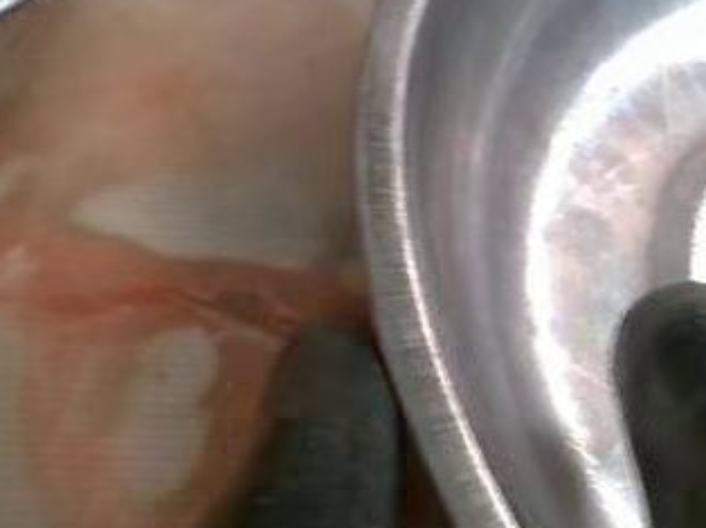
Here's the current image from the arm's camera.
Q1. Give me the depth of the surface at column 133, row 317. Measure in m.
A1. The camera is 0.125 m from the surface at column 133, row 317.

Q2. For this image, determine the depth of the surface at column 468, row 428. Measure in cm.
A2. Around 8.1 cm.

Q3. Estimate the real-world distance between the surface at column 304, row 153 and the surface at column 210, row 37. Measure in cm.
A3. Close to 2.8 cm.

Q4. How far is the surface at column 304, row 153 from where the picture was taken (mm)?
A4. 142 mm.

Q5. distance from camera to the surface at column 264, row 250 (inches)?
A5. That's 5.2 in.

